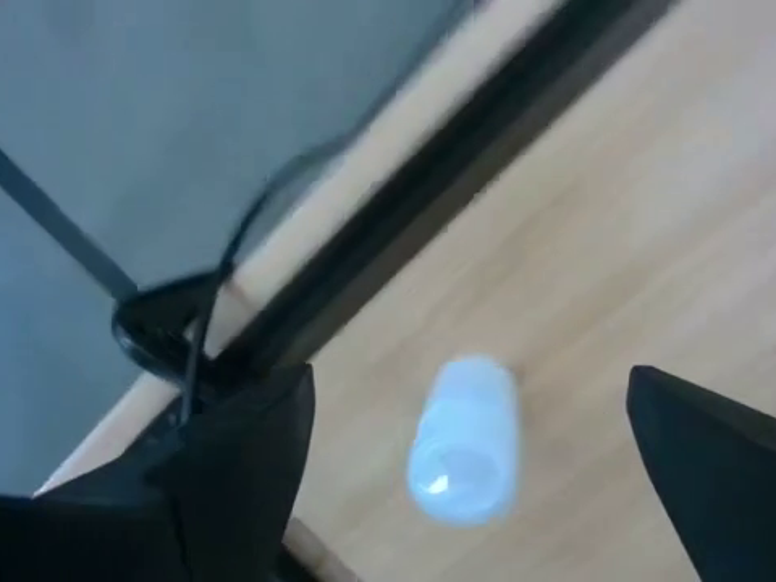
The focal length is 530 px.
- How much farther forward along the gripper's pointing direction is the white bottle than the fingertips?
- 2.8 centimetres
